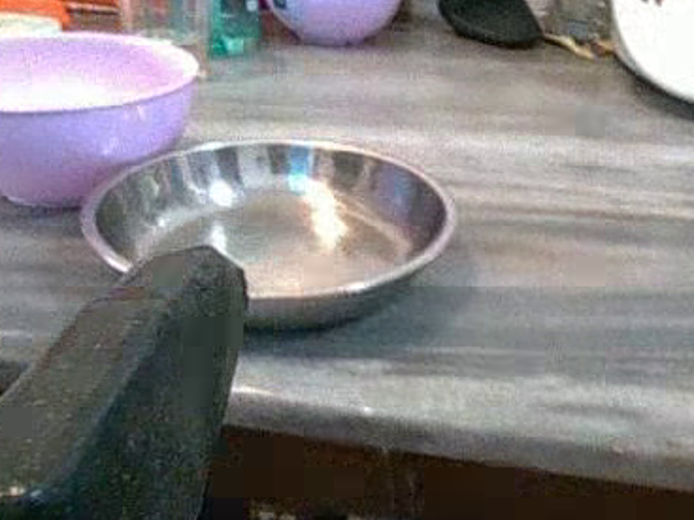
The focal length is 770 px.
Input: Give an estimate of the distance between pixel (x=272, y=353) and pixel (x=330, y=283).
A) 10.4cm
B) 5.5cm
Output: B) 5.5cm
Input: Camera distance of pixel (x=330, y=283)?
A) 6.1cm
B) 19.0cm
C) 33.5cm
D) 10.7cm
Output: C) 33.5cm
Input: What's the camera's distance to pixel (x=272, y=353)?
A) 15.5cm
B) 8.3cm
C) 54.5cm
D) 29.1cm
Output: D) 29.1cm
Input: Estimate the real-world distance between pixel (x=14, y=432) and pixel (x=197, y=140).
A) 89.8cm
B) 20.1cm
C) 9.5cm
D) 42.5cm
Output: D) 42.5cm
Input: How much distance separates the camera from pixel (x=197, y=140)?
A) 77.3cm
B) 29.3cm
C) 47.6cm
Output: C) 47.6cm
